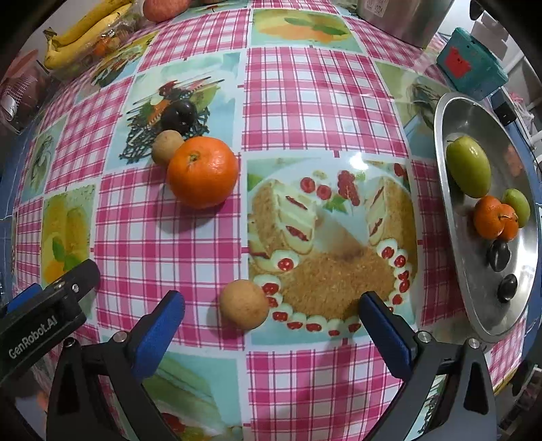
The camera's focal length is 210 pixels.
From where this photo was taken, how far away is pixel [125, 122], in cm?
13.4 cm
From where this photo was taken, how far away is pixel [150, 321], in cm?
7.5 cm
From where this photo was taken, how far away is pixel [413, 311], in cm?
11.1 cm
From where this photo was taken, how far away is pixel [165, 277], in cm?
11.8 cm
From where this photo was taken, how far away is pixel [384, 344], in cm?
7.5 cm
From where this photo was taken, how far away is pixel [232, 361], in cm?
11.0 cm
